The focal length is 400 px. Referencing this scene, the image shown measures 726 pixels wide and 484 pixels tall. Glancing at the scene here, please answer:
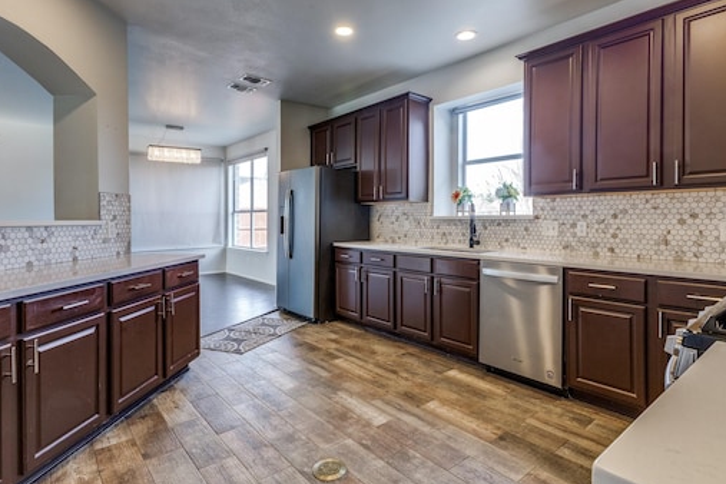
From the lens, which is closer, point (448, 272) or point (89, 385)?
point (89, 385)

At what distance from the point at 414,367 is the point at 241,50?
127 inches

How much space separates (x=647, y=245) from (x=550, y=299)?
0.77 m

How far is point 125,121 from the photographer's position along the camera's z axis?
9.86 ft

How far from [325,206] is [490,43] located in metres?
2.30

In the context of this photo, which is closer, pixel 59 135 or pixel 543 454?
pixel 543 454

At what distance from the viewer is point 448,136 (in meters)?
4.18

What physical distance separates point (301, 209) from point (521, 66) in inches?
105

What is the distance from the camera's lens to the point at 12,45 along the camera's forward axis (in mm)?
2376

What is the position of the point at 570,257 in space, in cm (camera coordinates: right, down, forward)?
(154, 10, 295)

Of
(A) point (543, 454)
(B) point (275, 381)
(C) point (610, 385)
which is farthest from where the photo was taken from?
(B) point (275, 381)

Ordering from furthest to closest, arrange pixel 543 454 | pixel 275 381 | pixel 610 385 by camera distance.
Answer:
pixel 275 381 → pixel 610 385 → pixel 543 454

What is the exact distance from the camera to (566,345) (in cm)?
266

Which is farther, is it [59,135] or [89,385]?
[59,135]

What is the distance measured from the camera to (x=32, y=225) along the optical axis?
223 centimetres

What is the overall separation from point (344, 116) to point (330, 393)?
10.6ft

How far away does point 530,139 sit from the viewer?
3.00m

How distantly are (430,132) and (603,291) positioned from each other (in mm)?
2352

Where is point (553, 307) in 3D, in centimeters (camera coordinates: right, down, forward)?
(127, 43, 269)

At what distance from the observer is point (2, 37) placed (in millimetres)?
2309

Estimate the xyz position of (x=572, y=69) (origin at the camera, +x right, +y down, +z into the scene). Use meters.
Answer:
(1.47, -1.22, 2.74)

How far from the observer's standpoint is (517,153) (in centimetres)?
358

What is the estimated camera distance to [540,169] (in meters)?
2.94
